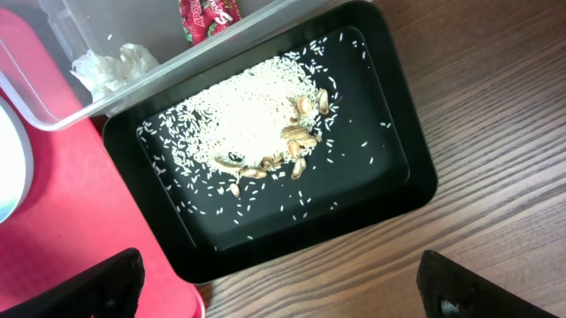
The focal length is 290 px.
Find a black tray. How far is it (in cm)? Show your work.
Position in the image: (378, 190)
Opposite edges: (143, 214), (409, 93)
Span in the image = sqrt((409 - 143)^2 + (214 - 93)^2) = 292 px
Real span: about 27.2 cm
Depth = focal length * real span / span in the image = 290 * 27.2 / 292 = 27.0 cm
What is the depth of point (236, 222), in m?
0.314
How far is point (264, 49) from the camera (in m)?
0.260
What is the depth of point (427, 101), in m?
0.274
